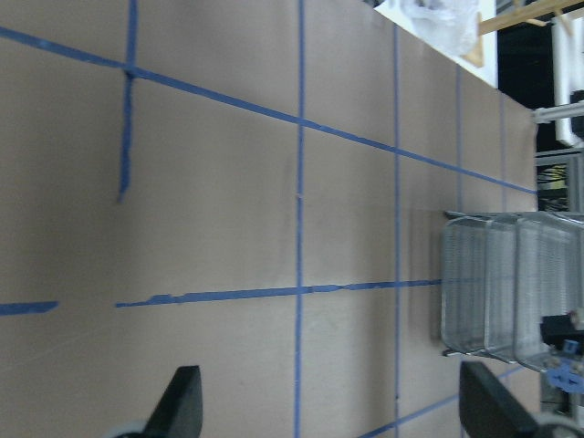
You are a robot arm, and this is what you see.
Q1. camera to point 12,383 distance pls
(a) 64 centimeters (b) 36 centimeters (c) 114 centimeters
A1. (b)

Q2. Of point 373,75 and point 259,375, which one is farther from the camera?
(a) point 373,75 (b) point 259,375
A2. (a)

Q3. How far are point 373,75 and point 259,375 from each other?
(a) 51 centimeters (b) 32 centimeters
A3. (a)

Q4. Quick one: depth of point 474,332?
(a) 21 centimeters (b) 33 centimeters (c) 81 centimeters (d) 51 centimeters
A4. (c)

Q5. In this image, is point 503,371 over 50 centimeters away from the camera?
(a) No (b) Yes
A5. (b)

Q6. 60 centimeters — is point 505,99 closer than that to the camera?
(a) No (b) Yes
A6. (a)

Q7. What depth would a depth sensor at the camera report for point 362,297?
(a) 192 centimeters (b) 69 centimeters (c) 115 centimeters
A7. (b)

